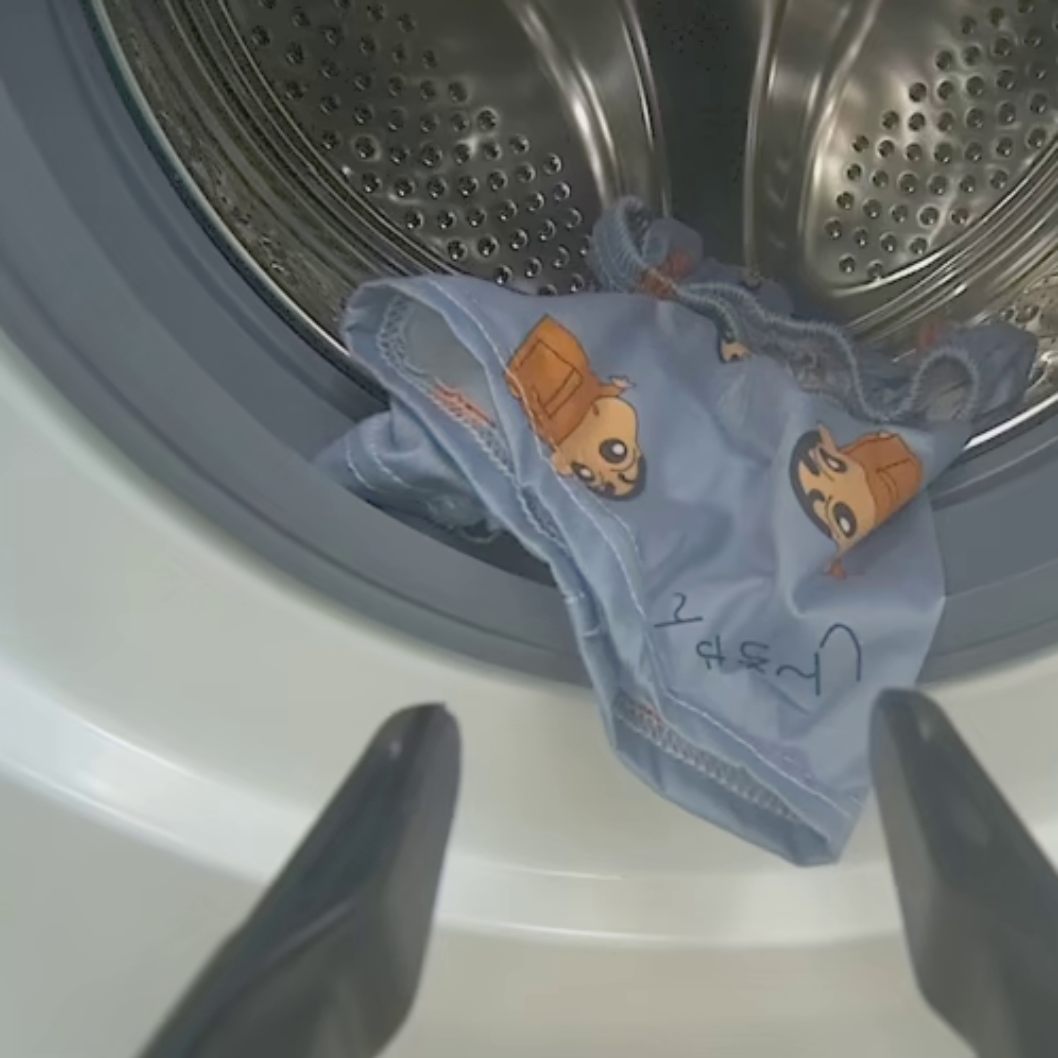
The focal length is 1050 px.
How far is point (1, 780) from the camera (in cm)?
23.6
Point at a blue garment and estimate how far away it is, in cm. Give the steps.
Location: (604, 421)
Opposite edges: (392, 407), (940, 609)
Apparent size = √((940 - 392)² + (609 - 407)²) = 584 px
True size ≈ 13.5 cm
Depth = focal length · true size / apparent size = 1050 · 13.5 / 584 = 24.3 cm
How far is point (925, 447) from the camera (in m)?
0.278
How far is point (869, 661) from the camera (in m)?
0.245
